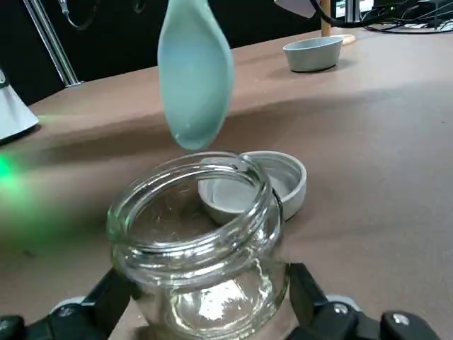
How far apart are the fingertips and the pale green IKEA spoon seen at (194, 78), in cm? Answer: approximately 14.2 cm
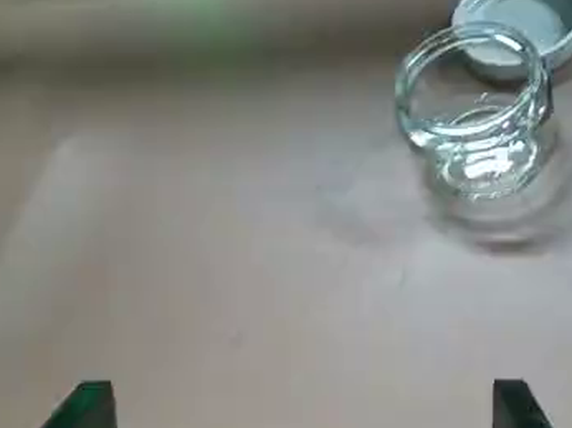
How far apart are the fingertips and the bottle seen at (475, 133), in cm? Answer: approximately 21.3 cm
